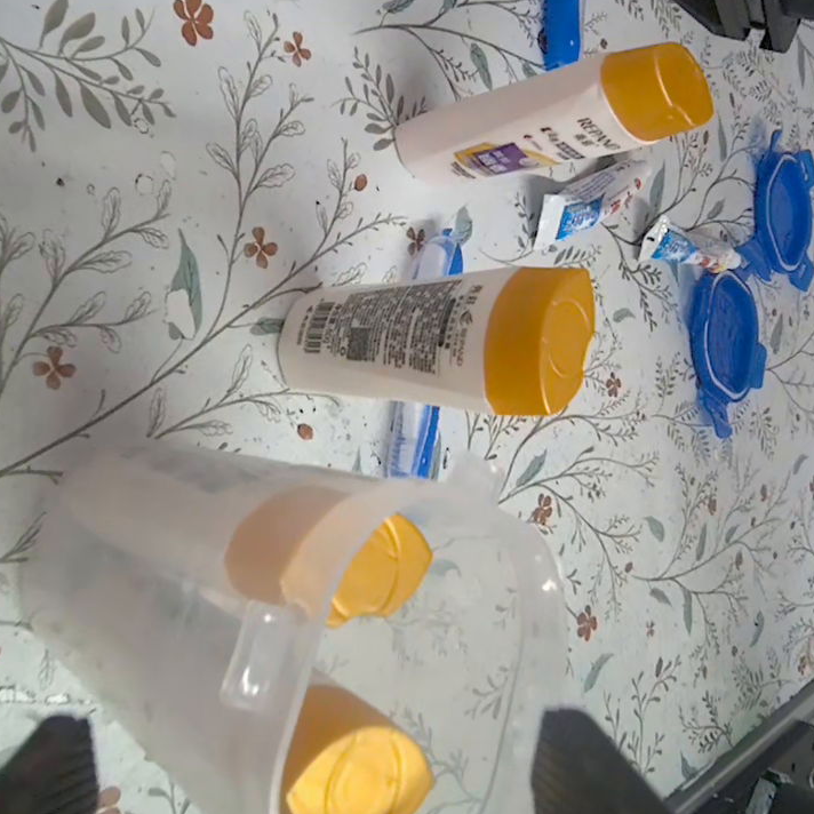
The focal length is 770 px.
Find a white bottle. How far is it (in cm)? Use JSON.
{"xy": [613, 102], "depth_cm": 25.0}
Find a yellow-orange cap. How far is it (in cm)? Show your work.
Location: (544, 306)
Opposite edges: (539, 268), (539, 415)
Size in pixels = 415 - 268 = 147 px
Real size ≈ 3.8 cm
Distance = focal length × real size / size in pixels = 770 × 3.8 / 147 = 19.9 cm
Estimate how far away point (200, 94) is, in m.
0.264
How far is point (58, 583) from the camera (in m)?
0.206
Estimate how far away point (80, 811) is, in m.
0.093
